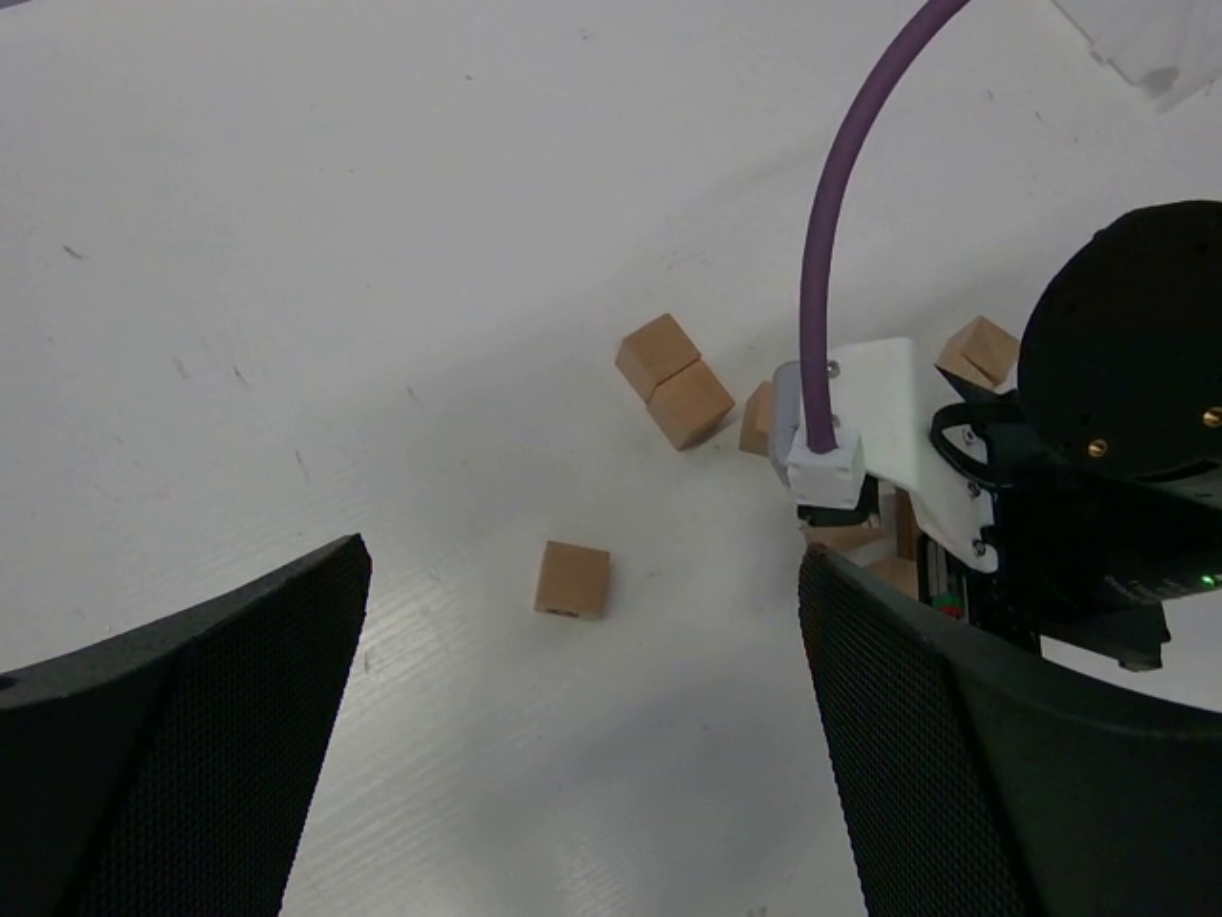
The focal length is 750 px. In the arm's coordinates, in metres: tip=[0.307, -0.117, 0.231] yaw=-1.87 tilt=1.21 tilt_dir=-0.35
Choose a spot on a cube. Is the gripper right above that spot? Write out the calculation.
Cube: at (575, 574)
Going straight down, the gripper lands at: (539, 647)
Gap right in the image ≈ 0.014 m
Gap up in the image ≈ 0.032 m
Image right, in the arm's axes = (cos(yaw), sin(yaw)) = (cos(-1.87), sin(-1.87)) = (-0.295, -0.956)
Image up, in the arm's axes = (-sin(yaw), cos(yaw)) = (0.956, -0.295)
Move = gap right × image right + gap up × image up = 0.014 × (-0.295, -0.956) + 0.032 × (0.956, -0.295) = (0.026, -0.023) m
New position = tip + move = (0.307, -0.117) + (0.026, -0.023) = (0.333, -0.140) m
Distance to move = √(0.026² + (-0.023)²) = 0.035 m
Lined up (within 0.02 m)? 0.035 ≥ 0.02, so no
